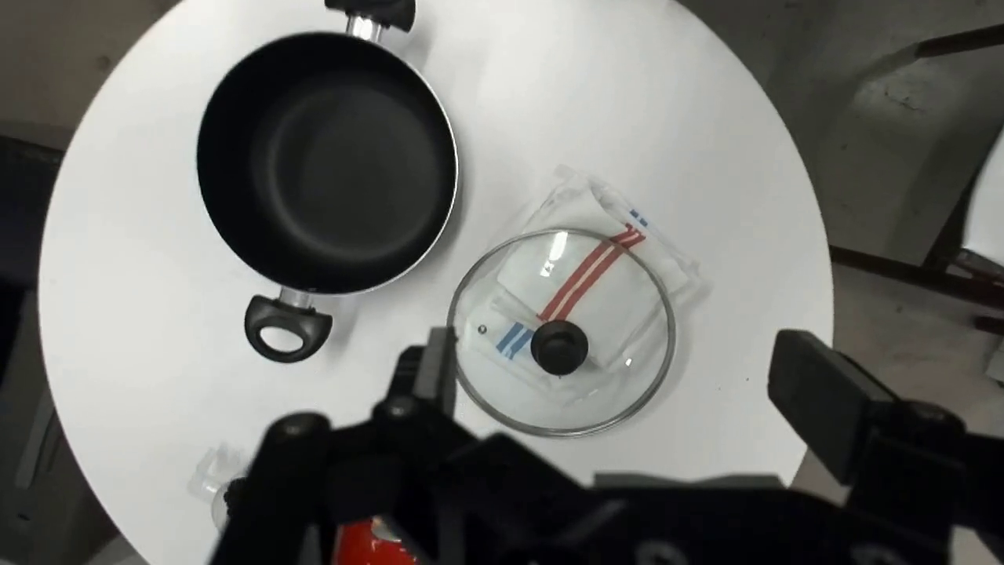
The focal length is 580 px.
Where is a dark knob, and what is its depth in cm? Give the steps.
Position in the image: (559, 344)
Endpoints: (540, 327), (579, 366)
Size in the image = sqrt((579 - 540)^2 + (366 - 327)^2) = 55 px
Real size ≈ 5.6 cm
Depth = focal length * real size / size in the image = 580 * 5.6 / 55 = 59.1 cm
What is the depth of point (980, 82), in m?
1.324
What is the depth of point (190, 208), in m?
0.654
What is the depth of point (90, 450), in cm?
72.0
